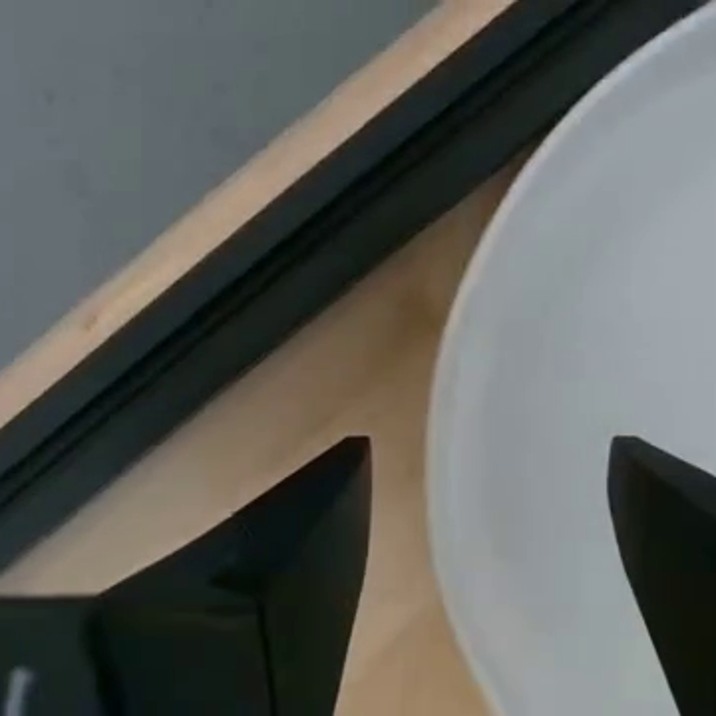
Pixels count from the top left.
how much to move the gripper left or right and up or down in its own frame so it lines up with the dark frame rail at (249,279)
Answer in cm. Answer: left: 4.0 / up: 3.2
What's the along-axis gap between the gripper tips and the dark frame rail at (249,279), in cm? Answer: 0.7
